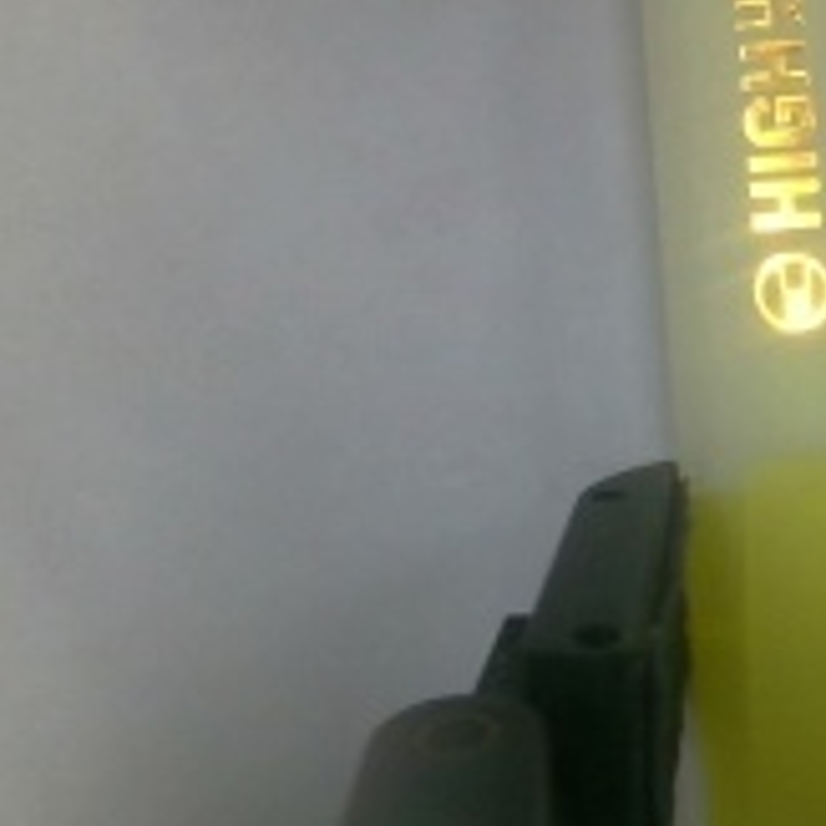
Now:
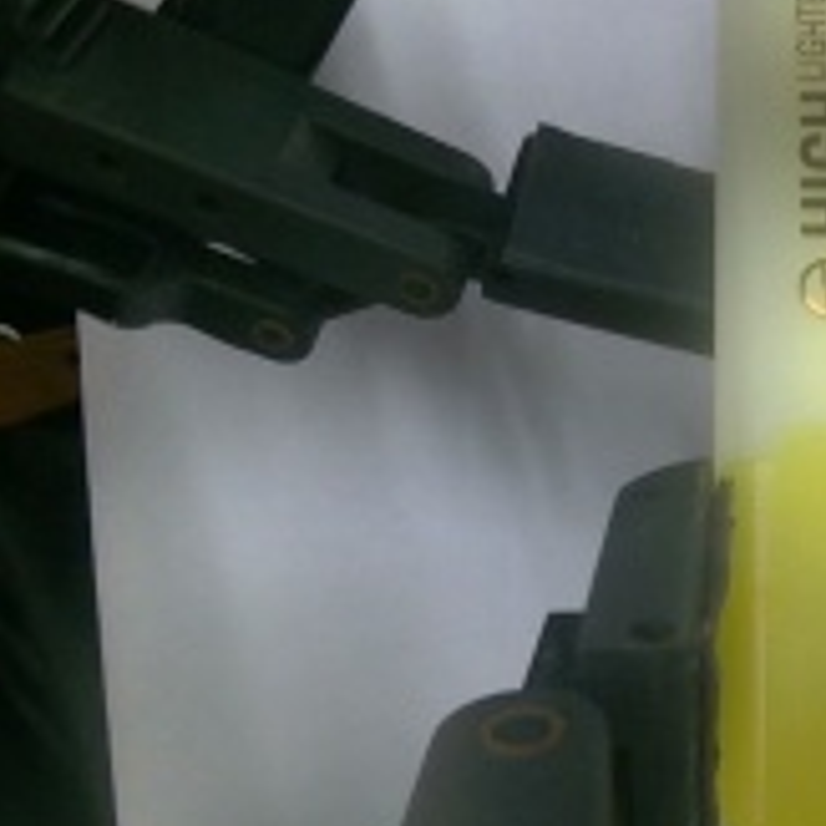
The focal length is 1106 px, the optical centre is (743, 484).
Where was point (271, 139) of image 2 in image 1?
moved
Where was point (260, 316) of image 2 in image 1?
moved
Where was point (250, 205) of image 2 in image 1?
moved
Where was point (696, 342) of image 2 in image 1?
moved
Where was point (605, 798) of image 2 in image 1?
on the gripper
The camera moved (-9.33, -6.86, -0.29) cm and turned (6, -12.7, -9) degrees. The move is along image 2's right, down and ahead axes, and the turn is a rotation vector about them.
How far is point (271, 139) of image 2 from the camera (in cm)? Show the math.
Same point in image 1: it moved, so can't triangulate
Depth ≈ 12.1 cm
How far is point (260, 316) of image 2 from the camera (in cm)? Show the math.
Same point in image 1: it moved, so can't triangulate
Depth ≈ 13.6 cm
